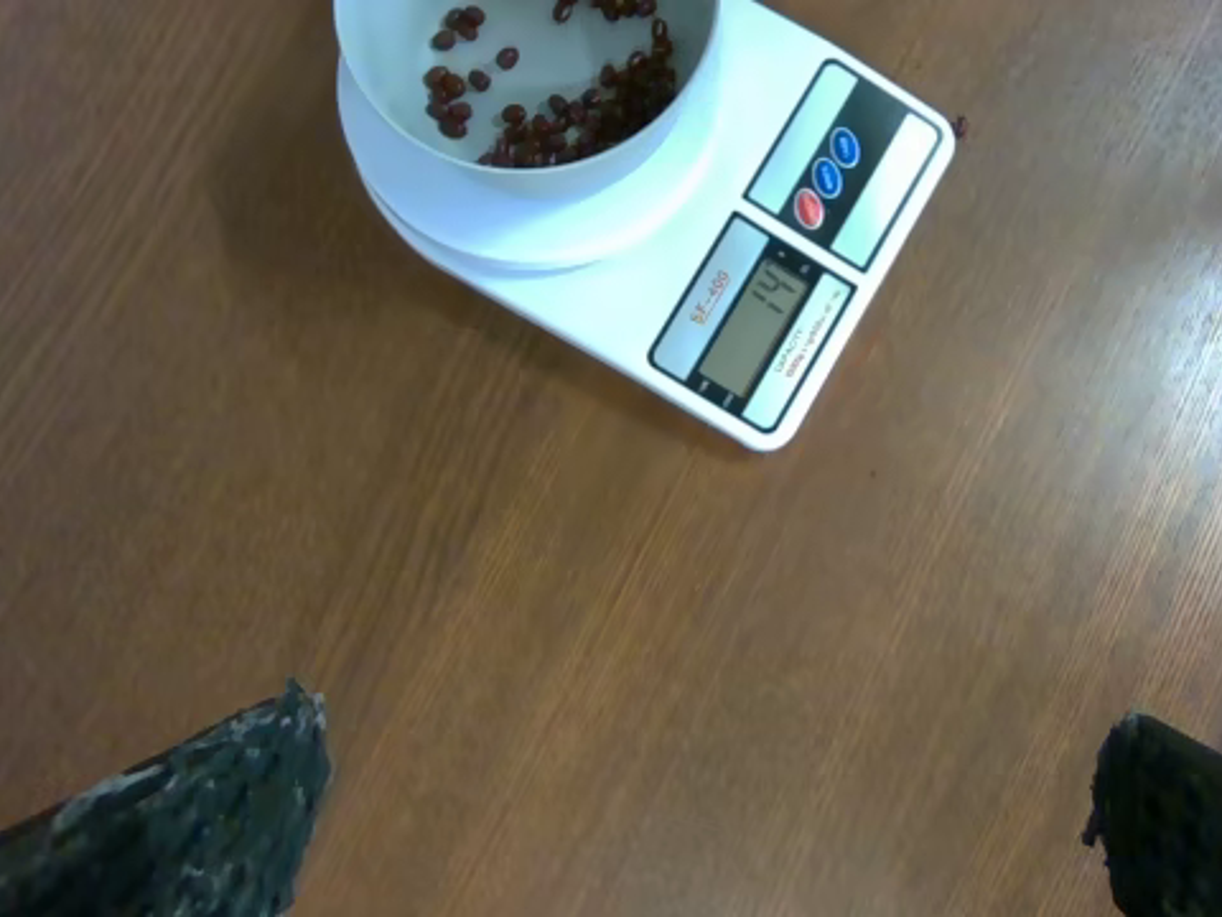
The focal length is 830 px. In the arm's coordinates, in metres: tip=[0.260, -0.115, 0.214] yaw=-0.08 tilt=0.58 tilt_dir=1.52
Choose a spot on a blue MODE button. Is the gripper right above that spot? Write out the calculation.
Blue MODE button: at (843, 143)
Going straight down, the gripper lands at: (730, 622)
Error right in the picture ~ 0.042 m
Error up in the picture ~ 0.186 m
Picture right, in the arm's axes = (cos(yaw), sin(yaw)) = (cos(-0.08), sin(-0.08)) = (0.997, -0.080)
Picture up, in the arm's axes = (-sin(yaw), cos(yaw)) = (0.080, 0.997)
Move = error right * picture right + error up * picture up = 0.042 * (0.997, -0.080) + 0.186 * (0.080, 0.997) = (0.057, 0.182) m
Goal = tip + move = (0.260, -0.115) + (0.057, 0.182) = (0.317, 0.067) m
Length of the move = sqrt(0.057**2 + 0.182**2) = 0.191 m
Lined up (within 0.02 m)? 0.191 >= 0.02, so no
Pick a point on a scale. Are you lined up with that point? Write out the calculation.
Scale: at (703, 271)
Going straight down, the gripper lands at: (730, 622)
Error right in the picture ~ -0.012 m
Error up in the picture ~ 0.132 m
Picture right, in the arm's axes = (cos(yaw), sin(yaw)) = (cos(-0.08), sin(-0.08)) = (0.997, -0.080)
Picture up, in the arm's axes = (-sin(yaw), cos(yaw)) = (0.080, 0.997)
Move = error right * picture right + error up * picture up = -0.012 * (0.997, -0.080) + 0.132 * (0.080, 0.997) = (-0.001, 0.133) m
Goal = tip + move = (0.260, -0.115) + (-0.001, 0.133) = (0.259, 0.018) m
Length of the move = sqrt((-0.001)**2 + 0.133**2) = 0.133 m
Lined up (within 0.02 m)? 0.133 >= 0.02, so no
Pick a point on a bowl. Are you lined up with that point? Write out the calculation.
Bowl: at (556, 75)
Going straight down, the gripper lands at: (730, 622)
Error right in the picture ~ -0.065 m
Error up in the picture ~ 0.197 m
Picture right, in the arm's axes = (cos(yaw), sin(yaw)) = (cos(-0.08), sin(-0.08)) = (0.997, -0.080)
Picture up, in the arm's axes = (-sin(yaw), cos(yaw)) = (0.080, 0.997)
Move = error right * picture right + error up * picture up = -0.065 * (0.997, -0.080) + 0.197 * (0.080, 0.997) = (-0.049, 0.202) m
Goal = tip + move = (0.260, -0.115) + (-0.049, 0.202) = (0.211, 0.087) m
Length of the move = sqrt((-0.049)**2 + 0.202**2) = 0.208 m
Lined up (within 0.02 m)? 0.208 >= 0.02, so no
